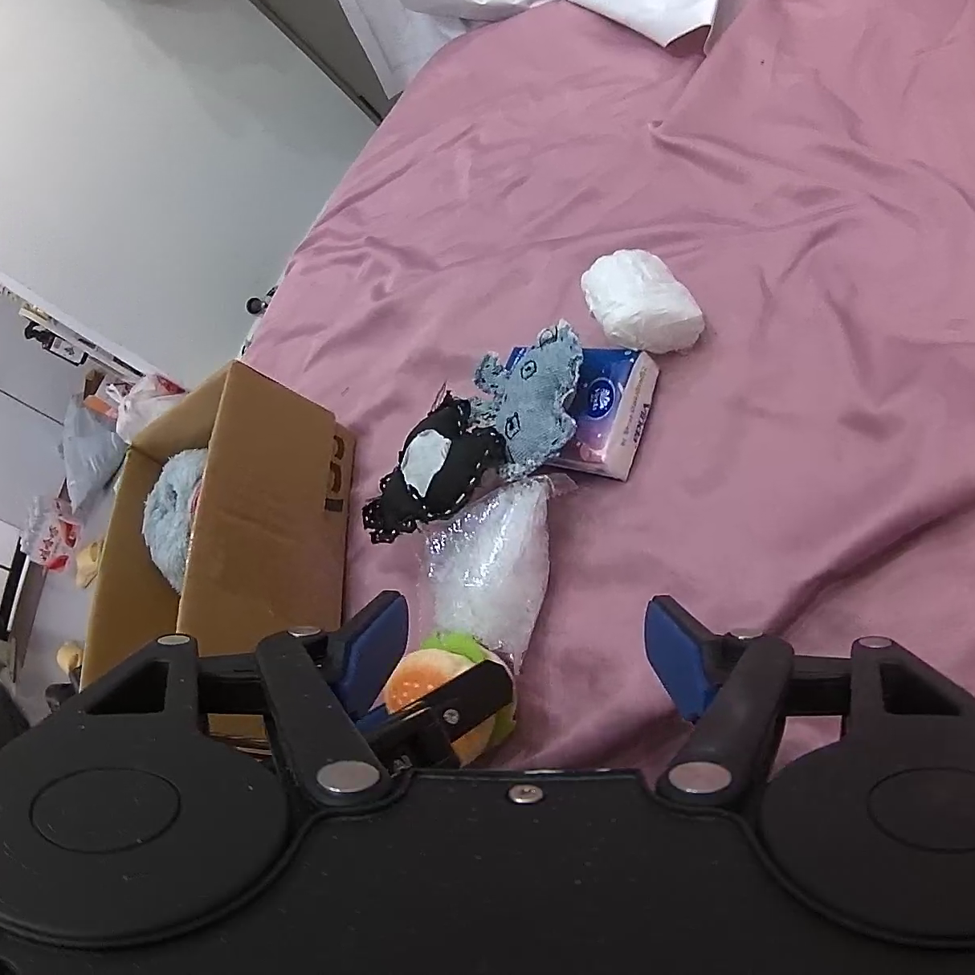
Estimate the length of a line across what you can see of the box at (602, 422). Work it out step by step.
Real size ≈ 5.3 cm
Opposite edges: (587, 472), (626, 349)
Size in the image = √((626 − 587)² + (472 − 349)²) = 129 px
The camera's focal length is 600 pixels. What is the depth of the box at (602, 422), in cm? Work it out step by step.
Depth = focal length × real size ÷ size in the image = 600 × 5.3 ÷ 129 = 24.7 cm
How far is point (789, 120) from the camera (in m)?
0.268
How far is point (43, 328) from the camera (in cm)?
118.5
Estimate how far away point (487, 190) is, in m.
0.393
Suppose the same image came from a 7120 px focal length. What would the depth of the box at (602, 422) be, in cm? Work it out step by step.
Depth = focal length × real size ÷ size in the image = 7120 × 5.3 ÷ 129 = 292.5 cm
